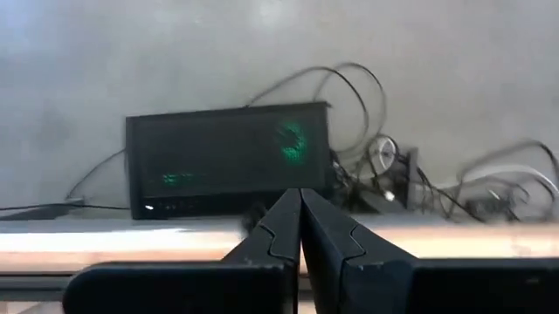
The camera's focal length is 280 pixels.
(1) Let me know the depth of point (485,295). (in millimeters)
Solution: 35
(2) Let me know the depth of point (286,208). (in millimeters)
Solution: 87
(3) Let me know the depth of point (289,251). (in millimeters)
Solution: 62
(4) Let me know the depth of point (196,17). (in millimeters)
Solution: 461
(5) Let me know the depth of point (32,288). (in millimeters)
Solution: 257
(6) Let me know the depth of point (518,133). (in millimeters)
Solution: 422
